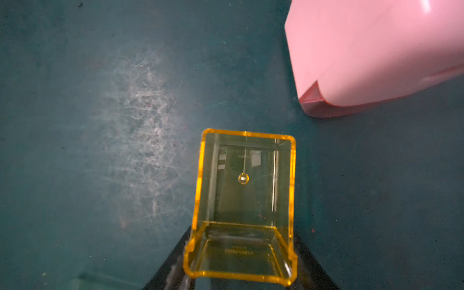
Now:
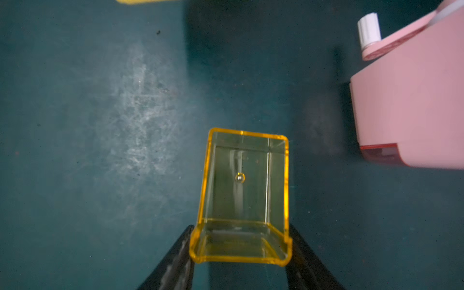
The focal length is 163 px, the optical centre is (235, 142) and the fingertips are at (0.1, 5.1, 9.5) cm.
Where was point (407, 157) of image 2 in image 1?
[326, 93]
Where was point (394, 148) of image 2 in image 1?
[317, 88]
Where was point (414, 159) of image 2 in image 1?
[331, 93]
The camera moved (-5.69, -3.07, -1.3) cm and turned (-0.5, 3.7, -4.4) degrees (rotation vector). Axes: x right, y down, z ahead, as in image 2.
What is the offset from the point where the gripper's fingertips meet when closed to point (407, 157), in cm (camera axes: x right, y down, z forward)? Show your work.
In image 1: (326, 93)
Lens distortion: small
Without the rotation = (326, 93) rotated by (0.5, -3.7, 4.4) degrees = (316, 100)
Disparity in x = 316 - 407 = -91 px
Pixels from centre = 316 - 235 = 81 px
Depth = (focal length * move right - pixels from centre * move ahead) / disparity = (163 * (-5.69) - 81 * (-1.3)) / (-91) = (-927.47 - (-105.3)) / (-91) = -822.17 / (-91) = 9.0 cm
Right of the camera = (x - centre x) * depth / focal length = (407 - 235) * 9.0 / 163 = 9.5 cm
Down from the camera = (y - centre y) * depth / focal length = (157 - 142) * 9.0 / 163 = 0.8 cm
Offset = (right, down, depth) - fingertips = (9.5, 0.8, 9.0) - (0.1, 5.1, 9.5) = (9.4, -4.3, -0.5) cm
Would closing now pinch that exact spot? no
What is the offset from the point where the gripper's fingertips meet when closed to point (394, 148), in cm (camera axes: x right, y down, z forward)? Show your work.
In image 1: (317, 88)
Lens distortion: small
Without the rotation = (317, 88) rotated by (0.5, -3.7, 4.4) degrees = (308, 94)
Disparity in x = 308 - 394 = -86 px
Pixels from centre = 308 - 235 = 73 px
Depth = (focal length * move right - pixels from centre * move ahead) / disparity = (163 * (-5.69) - 73 * (-1.3)) / (-86) = (-927.47 - (-94.9)) / (-86) = -832.57 / (-86) = 9.7 cm
Right of the camera = (x - centre x) * depth / focal length = (394 - 235) * 9.7 / 163 = 9.5 cm
Down from the camera = (y - centre y) * depth / focal length = (148 - 142) * 9.7 / 163 = 0.4 cm
Offset = (right, down, depth) - fingertips = (9.5, 0.4, 9.7) - (0.1, 5.1, 9.5) = (9.4, -4.7, 0.2) cm
Would closing now pinch that exact spot? no
